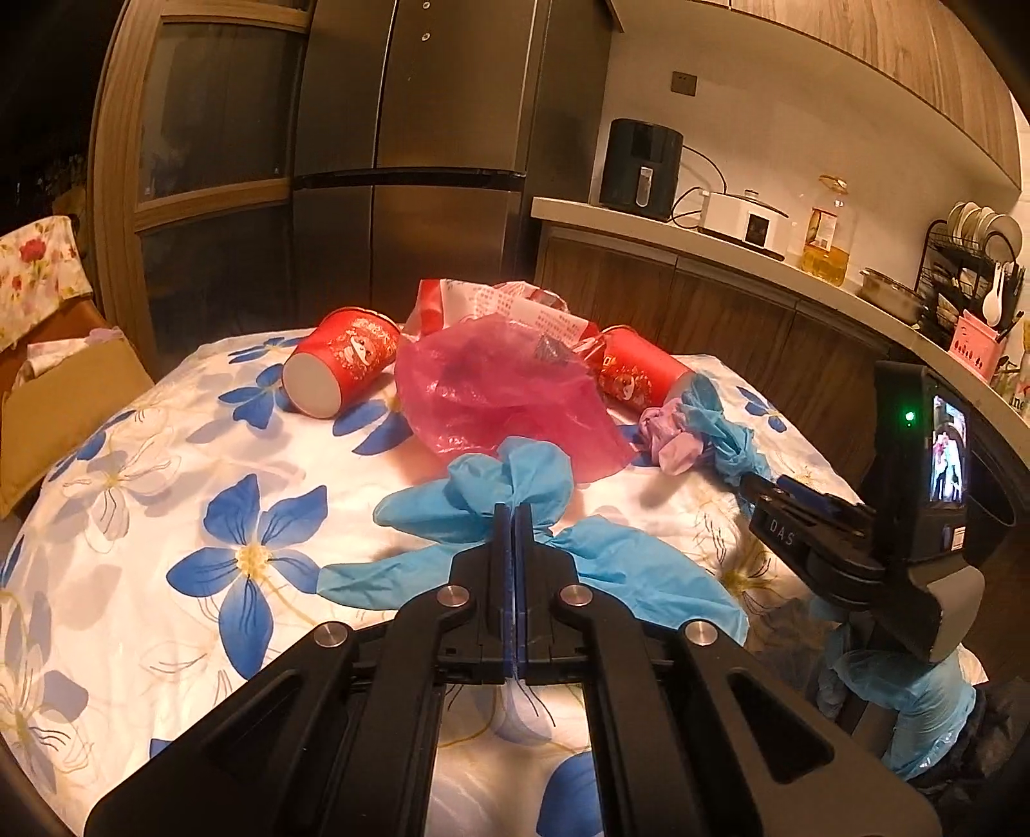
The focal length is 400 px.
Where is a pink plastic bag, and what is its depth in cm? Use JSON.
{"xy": [481, 382], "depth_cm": 19.9}
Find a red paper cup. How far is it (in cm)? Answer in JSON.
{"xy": [352, 344], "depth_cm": 26.4}
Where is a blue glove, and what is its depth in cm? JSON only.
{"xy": [624, 562], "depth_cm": 12.6}
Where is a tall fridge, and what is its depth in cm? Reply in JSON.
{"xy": [438, 114], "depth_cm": 65.6}
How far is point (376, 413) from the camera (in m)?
0.278
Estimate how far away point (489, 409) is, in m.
0.197
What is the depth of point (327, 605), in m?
0.146
